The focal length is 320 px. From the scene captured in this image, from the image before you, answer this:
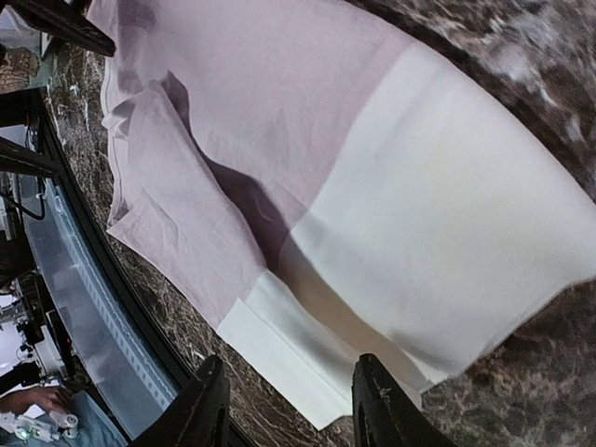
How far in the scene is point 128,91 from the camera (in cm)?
16.5

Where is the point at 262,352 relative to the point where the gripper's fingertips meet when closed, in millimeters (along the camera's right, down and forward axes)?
(-14, 11, 54)

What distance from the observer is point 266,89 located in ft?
0.332

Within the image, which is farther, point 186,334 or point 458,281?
point 186,334

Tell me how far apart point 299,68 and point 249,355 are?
13.2cm

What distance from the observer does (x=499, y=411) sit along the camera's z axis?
0.277ft

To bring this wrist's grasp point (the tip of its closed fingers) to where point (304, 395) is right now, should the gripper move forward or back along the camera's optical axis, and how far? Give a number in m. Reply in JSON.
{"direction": "forward", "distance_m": 0.042}

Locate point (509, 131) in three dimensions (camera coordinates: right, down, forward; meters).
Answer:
(0.053, -0.022, 0.062)

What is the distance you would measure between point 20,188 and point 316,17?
2.977 feet

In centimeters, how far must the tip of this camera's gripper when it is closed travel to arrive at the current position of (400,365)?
4.2

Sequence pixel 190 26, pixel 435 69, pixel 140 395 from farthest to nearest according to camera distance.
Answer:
pixel 140 395, pixel 190 26, pixel 435 69

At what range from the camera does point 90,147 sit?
0.232 m

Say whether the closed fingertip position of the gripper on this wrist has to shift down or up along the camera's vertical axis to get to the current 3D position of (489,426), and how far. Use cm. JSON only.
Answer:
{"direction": "down", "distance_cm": 2.5}

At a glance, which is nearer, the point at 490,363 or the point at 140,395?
the point at 490,363

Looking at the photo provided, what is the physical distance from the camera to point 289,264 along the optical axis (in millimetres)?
119

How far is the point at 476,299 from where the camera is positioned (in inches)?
3.27

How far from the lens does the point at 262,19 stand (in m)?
0.093

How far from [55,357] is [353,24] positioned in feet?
3.544

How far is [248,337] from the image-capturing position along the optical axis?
0.149m

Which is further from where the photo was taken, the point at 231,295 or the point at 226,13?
the point at 231,295

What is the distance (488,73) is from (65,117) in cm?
36.1

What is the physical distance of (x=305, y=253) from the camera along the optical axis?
4.48 inches

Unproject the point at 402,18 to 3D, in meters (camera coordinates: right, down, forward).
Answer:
(0.034, -0.061, 0.077)

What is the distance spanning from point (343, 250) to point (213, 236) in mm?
62

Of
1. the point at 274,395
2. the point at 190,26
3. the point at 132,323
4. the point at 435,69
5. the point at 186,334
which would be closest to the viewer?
the point at 435,69

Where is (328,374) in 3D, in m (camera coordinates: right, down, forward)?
(0.016, 0.064, 0.123)
